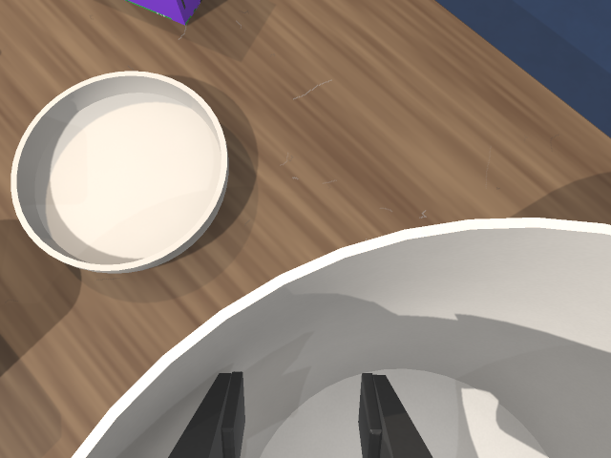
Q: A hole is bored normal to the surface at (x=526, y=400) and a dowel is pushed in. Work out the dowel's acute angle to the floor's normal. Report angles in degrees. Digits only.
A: 70
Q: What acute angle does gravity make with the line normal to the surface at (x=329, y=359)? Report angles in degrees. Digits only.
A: 75
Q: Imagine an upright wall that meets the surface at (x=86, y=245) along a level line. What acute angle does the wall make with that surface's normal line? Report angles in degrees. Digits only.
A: 0
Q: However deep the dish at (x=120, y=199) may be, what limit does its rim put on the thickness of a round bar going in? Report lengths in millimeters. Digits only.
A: 79
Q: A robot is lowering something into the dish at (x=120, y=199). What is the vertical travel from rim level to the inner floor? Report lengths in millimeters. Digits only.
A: 10
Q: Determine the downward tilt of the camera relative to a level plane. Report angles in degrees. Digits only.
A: 73
